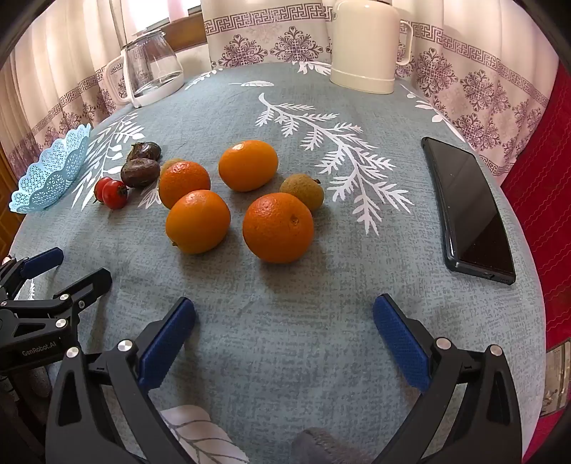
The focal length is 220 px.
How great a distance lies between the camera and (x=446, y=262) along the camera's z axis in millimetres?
115

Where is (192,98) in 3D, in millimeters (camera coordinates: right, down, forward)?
(-170, -255, 325)

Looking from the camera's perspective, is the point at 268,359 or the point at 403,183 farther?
the point at 403,183

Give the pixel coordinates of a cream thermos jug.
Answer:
(363, 46)

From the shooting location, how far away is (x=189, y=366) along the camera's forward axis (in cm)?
9.1

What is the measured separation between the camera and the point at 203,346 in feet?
0.320

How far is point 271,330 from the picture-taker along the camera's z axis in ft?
0.338

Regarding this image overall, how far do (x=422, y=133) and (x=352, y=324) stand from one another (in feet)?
0.797

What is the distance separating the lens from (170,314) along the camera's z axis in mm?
88

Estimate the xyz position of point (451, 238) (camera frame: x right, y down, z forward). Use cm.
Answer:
(11.6, 0.2, 11.9)

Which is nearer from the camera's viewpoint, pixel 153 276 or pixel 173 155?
pixel 153 276

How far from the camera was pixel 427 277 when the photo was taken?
11.2cm

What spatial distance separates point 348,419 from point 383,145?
0.228 meters

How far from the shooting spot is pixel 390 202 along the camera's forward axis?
0.149 m

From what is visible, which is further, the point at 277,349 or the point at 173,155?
the point at 173,155

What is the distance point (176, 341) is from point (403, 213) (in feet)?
0.524

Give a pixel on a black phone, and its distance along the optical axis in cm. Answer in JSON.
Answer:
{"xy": [468, 211], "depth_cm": 13.1}

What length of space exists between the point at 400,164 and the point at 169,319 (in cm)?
21.0

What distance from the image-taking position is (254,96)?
28.3 cm
